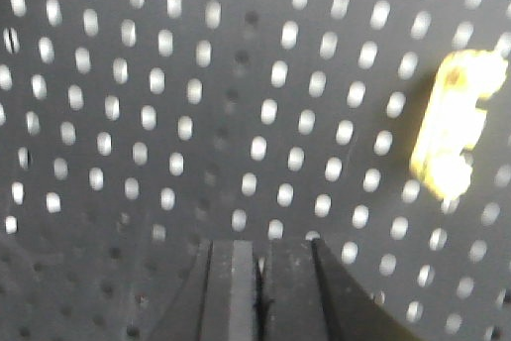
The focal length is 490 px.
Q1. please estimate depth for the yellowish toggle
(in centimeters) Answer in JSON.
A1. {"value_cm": 18.9}

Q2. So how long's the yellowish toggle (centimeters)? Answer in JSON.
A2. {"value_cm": 5.9}

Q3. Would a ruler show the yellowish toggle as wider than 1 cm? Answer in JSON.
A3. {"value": true}

